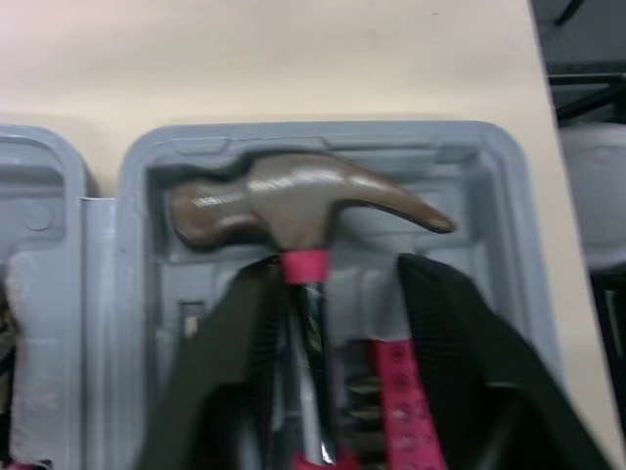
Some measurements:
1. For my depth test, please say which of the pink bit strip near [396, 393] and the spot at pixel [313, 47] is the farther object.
The spot at pixel [313, 47].
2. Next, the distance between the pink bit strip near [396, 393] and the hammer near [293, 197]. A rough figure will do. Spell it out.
Sixty-three millimetres.
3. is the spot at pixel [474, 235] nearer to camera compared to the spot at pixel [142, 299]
No.
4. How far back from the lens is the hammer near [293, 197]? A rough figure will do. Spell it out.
One hundred millimetres.
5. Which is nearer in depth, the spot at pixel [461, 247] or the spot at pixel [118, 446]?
The spot at pixel [118, 446].
